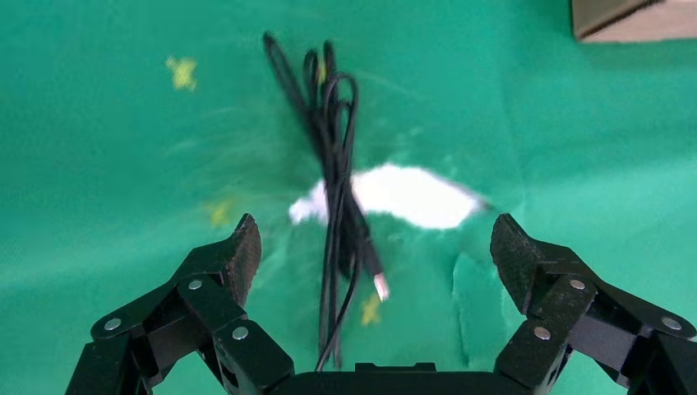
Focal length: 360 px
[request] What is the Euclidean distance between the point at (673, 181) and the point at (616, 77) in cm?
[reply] 7.5
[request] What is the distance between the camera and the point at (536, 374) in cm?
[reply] 6.9
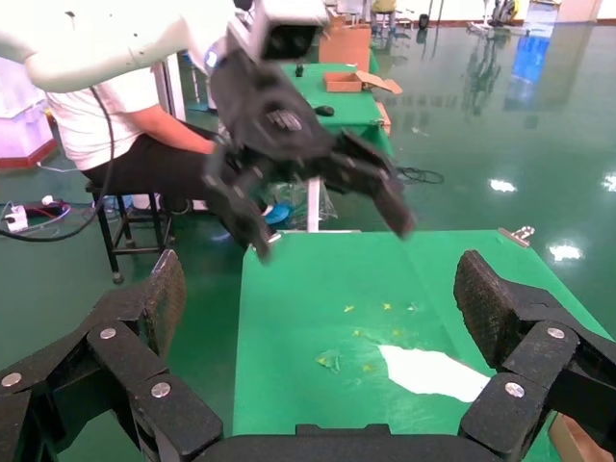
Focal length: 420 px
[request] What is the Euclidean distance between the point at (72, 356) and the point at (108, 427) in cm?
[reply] 144.3
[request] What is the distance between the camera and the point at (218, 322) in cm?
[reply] 166.4
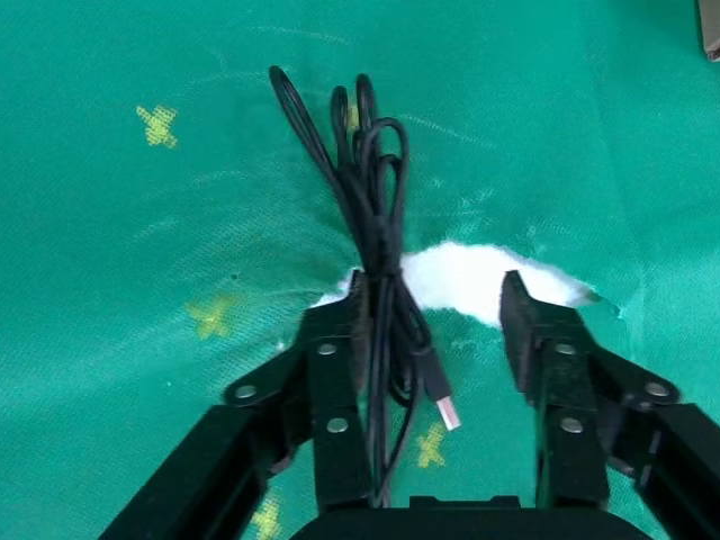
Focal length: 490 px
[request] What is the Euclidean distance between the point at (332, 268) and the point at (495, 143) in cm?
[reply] 7.8
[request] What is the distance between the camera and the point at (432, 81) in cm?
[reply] 18.3
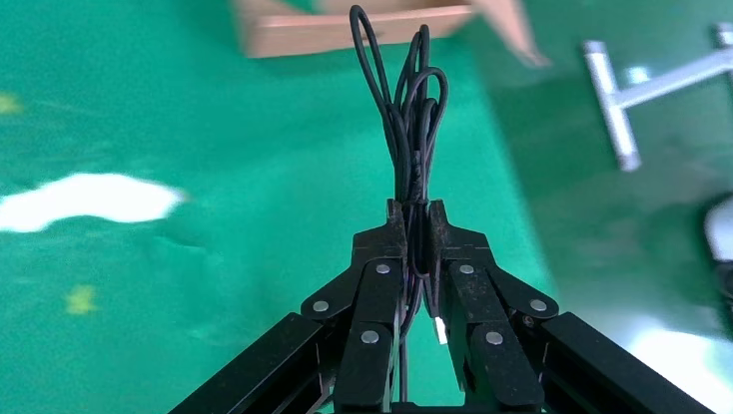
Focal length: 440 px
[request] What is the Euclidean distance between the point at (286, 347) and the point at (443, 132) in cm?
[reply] 32.9
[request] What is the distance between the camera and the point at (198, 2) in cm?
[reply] 32.4
